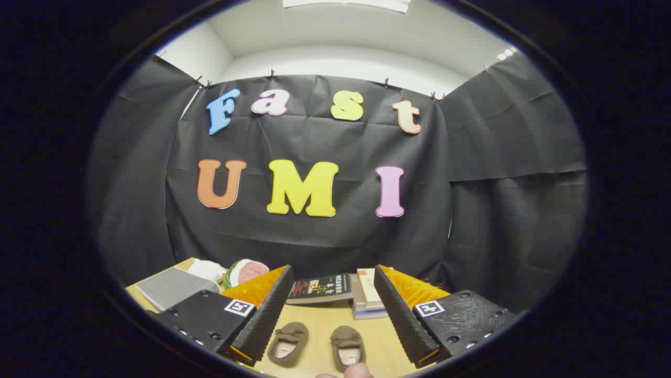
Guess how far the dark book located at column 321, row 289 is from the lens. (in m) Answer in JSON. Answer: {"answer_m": 0.519}
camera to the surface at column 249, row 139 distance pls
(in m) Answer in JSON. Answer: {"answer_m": 0.819}
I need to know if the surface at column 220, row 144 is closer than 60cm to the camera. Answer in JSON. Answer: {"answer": false}
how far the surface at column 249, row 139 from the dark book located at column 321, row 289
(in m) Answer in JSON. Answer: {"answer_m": 0.921}
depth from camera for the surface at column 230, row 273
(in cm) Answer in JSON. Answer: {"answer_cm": 44.6}
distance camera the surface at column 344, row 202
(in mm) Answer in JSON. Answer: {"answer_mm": 855}
